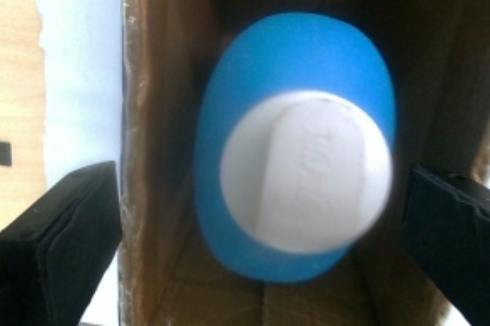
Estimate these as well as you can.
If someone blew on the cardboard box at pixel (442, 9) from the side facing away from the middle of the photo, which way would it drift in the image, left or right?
Left
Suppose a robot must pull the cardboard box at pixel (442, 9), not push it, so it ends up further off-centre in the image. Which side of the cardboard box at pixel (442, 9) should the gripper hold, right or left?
Right
